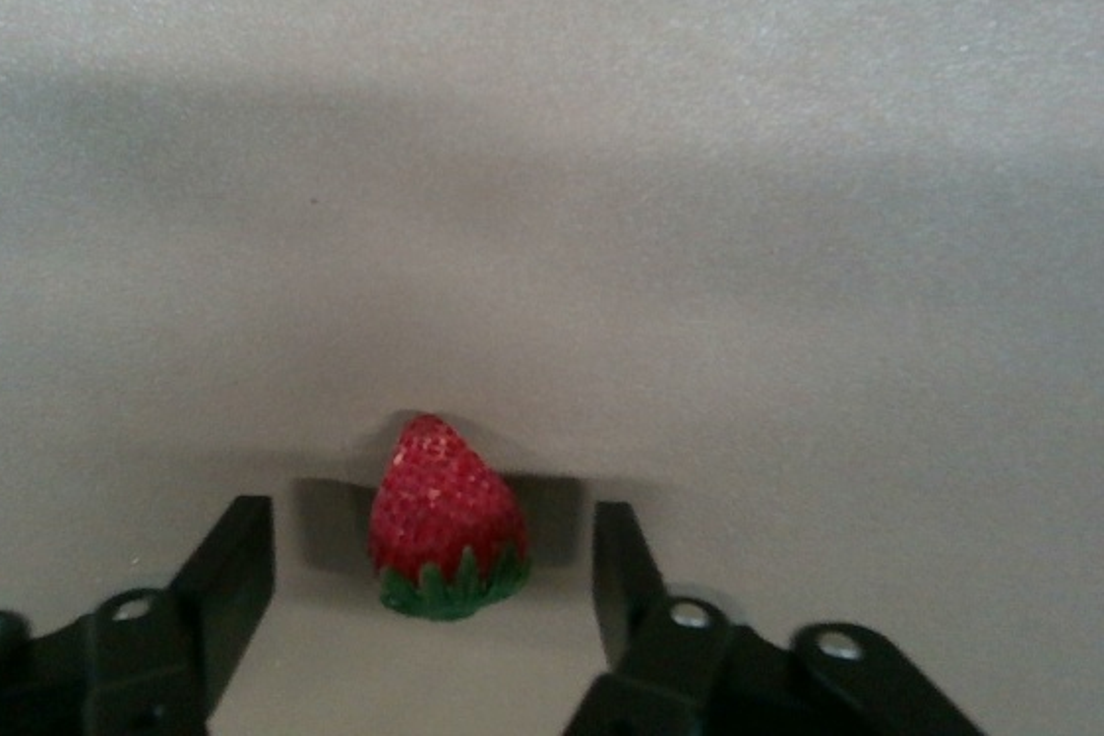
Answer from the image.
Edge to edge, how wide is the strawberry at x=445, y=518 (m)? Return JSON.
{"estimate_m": 0.028}
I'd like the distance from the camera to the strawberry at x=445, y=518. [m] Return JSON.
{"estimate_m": 0.136}
